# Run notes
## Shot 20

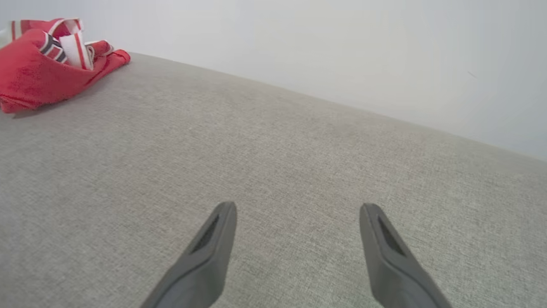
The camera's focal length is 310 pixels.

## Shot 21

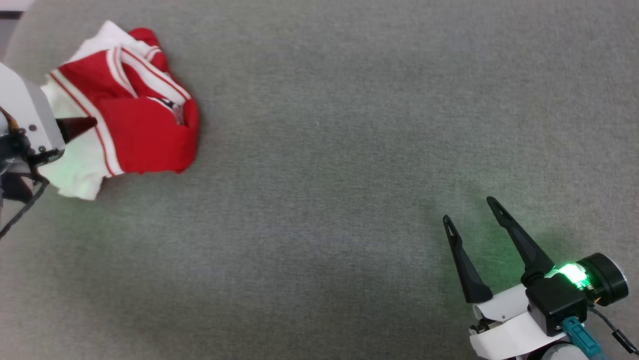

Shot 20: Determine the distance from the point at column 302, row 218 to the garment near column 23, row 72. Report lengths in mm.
approx. 284 millimetres
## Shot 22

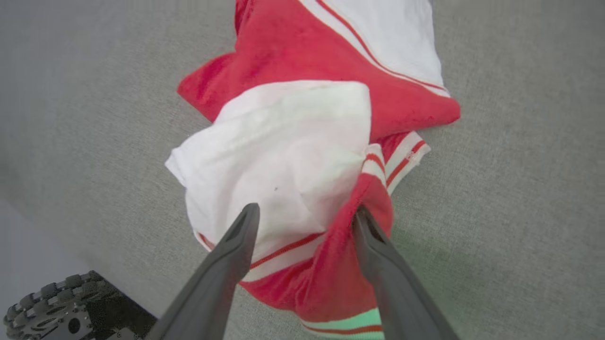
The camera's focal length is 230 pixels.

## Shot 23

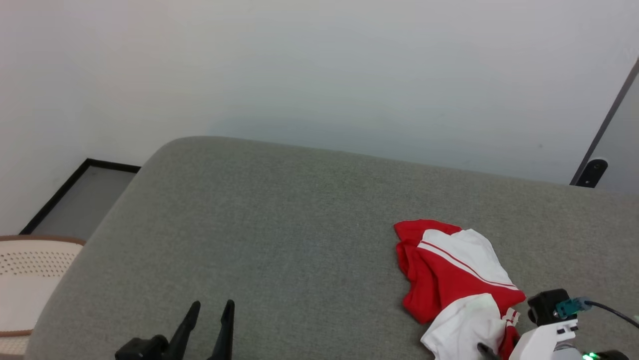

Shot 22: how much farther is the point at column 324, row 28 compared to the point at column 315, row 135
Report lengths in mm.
approx. 20 millimetres
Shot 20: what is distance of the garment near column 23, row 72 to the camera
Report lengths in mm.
approx. 289 millimetres
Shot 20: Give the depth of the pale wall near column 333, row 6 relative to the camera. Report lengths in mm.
approx. 505 millimetres
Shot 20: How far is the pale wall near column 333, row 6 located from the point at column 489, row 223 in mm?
approx. 423 millimetres
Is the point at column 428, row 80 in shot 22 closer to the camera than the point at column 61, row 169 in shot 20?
yep
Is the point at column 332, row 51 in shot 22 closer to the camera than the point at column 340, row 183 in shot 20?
yep
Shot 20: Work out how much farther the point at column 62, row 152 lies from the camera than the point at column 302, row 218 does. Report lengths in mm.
approx. 58 millimetres
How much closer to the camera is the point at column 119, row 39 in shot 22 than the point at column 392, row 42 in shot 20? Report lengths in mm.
264 millimetres
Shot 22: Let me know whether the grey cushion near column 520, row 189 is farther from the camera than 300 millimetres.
nope
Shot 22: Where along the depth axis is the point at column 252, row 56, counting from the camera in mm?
approx. 131 millimetres
